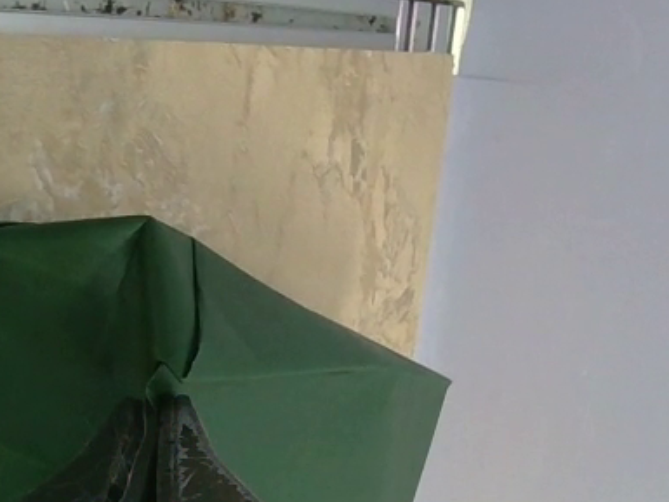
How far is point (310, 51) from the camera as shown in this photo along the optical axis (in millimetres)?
341

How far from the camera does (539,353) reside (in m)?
0.506

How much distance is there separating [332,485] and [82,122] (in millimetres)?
138

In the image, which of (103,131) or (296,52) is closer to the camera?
(103,131)

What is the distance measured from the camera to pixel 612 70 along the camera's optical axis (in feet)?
1.524

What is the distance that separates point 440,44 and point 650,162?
5.48 inches

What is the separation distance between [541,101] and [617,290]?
0.122 metres

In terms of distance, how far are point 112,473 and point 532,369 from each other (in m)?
0.444

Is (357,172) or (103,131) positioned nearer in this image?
(103,131)

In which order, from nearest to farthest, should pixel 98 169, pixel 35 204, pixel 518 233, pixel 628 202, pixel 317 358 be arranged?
pixel 317 358, pixel 35 204, pixel 98 169, pixel 628 202, pixel 518 233

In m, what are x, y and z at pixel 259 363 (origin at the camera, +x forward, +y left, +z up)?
(0.174, 0.018, -0.026)

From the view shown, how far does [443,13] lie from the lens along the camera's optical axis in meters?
0.490

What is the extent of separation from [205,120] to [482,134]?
258 mm

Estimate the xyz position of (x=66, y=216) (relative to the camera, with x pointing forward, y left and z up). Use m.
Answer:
(0.237, 0.088, 0.012)

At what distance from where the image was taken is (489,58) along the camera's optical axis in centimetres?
49.8

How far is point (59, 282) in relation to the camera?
0.170 meters

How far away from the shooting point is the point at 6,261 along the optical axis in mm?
172

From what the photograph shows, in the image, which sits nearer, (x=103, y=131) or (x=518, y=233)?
(x=103, y=131)

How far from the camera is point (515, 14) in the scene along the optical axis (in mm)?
486

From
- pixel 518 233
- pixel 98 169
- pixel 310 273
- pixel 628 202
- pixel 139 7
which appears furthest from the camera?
pixel 518 233

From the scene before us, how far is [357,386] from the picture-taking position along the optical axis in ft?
0.657

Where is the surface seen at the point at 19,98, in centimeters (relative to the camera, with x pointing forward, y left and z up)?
(21.4, 9.4, 4.6)

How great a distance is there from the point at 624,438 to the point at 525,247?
13.0 cm
